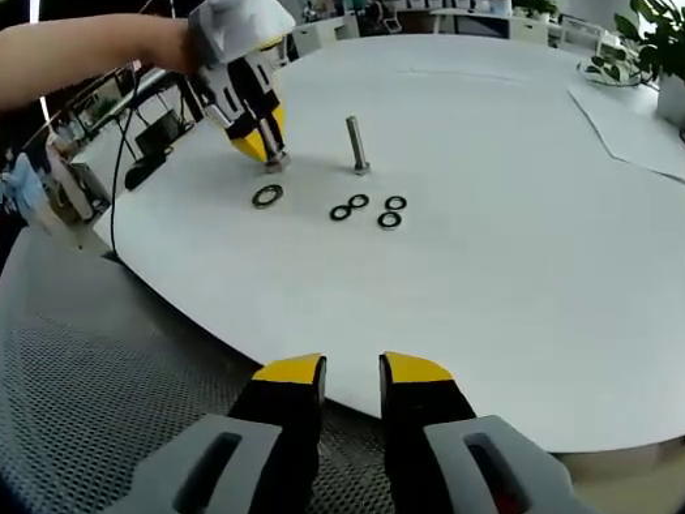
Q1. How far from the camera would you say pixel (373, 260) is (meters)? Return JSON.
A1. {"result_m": 0.203}

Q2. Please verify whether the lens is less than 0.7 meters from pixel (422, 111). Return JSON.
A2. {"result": true}

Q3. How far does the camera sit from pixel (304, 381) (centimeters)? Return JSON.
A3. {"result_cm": 9.0}

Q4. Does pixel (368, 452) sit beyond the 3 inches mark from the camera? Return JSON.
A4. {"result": true}

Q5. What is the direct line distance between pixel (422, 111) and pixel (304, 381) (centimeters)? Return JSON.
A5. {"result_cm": 37.0}

